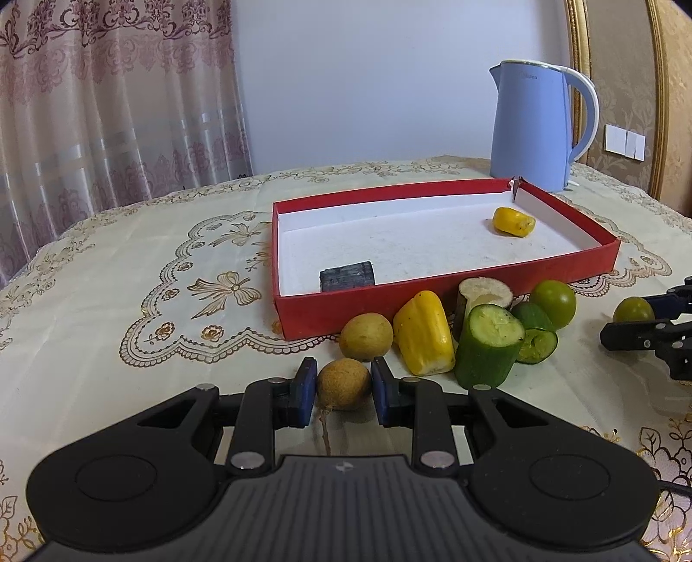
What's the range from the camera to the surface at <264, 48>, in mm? 994 mm
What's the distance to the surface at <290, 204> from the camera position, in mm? 341 mm
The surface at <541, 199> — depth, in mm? 335 mm
